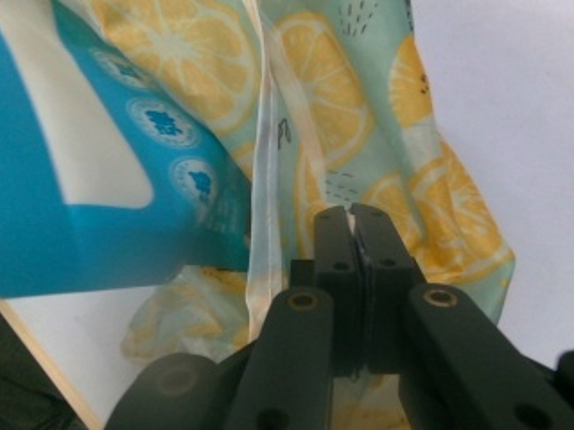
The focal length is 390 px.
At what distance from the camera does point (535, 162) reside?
0.863ft

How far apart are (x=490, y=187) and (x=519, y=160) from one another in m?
0.028

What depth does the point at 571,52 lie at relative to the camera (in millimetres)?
271

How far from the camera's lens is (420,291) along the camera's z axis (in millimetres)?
71

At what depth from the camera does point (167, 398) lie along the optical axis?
5.4 cm

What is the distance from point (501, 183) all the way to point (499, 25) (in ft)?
0.418

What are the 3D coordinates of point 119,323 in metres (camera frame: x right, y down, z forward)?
(-0.132, 0.086, 0.317)

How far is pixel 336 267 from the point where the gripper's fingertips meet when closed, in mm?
31

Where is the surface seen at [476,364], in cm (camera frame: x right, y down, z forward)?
(2.6, 2.1, 5.2)

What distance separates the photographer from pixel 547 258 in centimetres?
24.9

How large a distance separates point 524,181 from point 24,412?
0.570 meters

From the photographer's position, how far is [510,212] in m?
0.261

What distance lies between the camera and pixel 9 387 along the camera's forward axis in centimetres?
46.9

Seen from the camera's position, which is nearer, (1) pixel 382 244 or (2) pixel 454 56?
(1) pixel 382 244

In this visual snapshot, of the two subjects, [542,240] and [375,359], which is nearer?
[375,359]

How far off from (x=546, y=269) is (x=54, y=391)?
54.1cm

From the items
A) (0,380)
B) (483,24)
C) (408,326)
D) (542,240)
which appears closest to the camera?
(408,326)

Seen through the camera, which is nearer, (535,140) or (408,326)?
(408,326)

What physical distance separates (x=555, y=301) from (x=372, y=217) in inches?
8.49

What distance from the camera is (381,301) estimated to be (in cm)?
7.8

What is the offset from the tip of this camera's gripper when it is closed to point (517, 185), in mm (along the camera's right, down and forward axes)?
(146, -27, 152)

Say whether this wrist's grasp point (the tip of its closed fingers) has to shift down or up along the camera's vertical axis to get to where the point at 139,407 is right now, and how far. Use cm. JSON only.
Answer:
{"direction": "down", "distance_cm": 1.9}

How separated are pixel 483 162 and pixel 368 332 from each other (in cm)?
23.9

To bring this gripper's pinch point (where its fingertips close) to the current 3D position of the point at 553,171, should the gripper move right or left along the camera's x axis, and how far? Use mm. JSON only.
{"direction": "right", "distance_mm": 170}

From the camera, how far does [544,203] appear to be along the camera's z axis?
0.841 feet

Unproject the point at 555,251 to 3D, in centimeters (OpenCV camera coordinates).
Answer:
(18.0, 2.5, 24.9)

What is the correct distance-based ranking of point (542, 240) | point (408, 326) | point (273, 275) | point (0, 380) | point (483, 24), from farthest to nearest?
point (0, 380)
point (483, 24)
point (542, 240)
point (273, 275)
point (408, 326)
